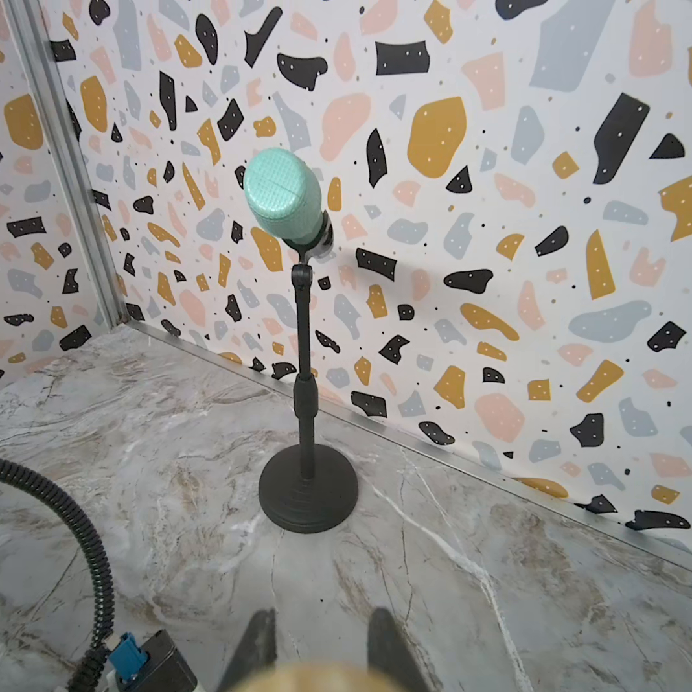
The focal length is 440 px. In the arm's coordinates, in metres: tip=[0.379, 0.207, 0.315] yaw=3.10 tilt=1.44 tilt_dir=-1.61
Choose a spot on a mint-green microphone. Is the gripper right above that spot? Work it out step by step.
Mint-green microphone: at (308, 483)
Spot straight below the gripper: below the image
Error right in the image ≈ -0.016 m
Error up in the image ≈ 0.299 m
Image right, in the arm's axes = (cos(yaw), sin(yaw)) = (cos(3.10), sin(3.10)) = (-0.999, 0.042)
Image up, in the arm's axes = (-sin(yaw), cos(yaw)) = (-0.042, -0.999)
Move = error right × image right + error up × image up = -0.016 × (-0.999, 0.042) + 0.299 × (-0.042, -0.999) = (0.003, -0.299) m
Goal = tip + move = (0.379, 0.207) + (0.003, -0.299) = (0.382, -0.092) m
Distance to move = √(0.003² + (-0.299)²) = 0.299 m
Lined up (within 0.02 m)? 0.299 ≥ 0.02, so no
